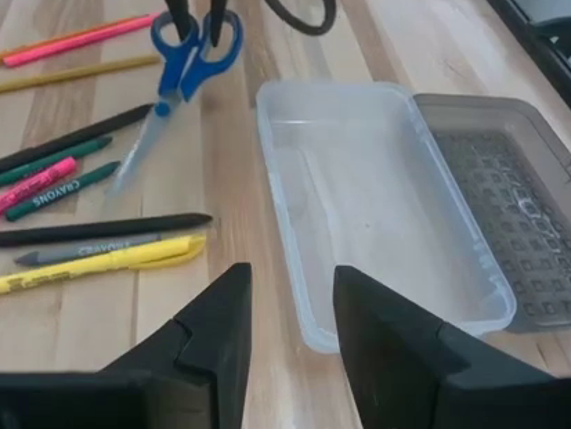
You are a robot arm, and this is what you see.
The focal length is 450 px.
What is the distance between the box tray @ <373, 201> and the scissors @ <188, 54>, measured point to point in mm? Digits only.
179
Camera distance of the scissors @ <188, 54> in mm? Digits only.
329
So how far away from us is the spot at pixel <527, 58> in this picture in mm? Digits only.
552
Camera-wise, the spot at pixel <560, 112> or the box tray @ <373, 201>, which is closer?
box tray @ <373, 201>
When you look at this picture and think about how far things are from the camera, which would you say is nearer, the spot at pixel <299, 352> or the spot at pixel <249, 305>?
spot at pixel <249, 305>
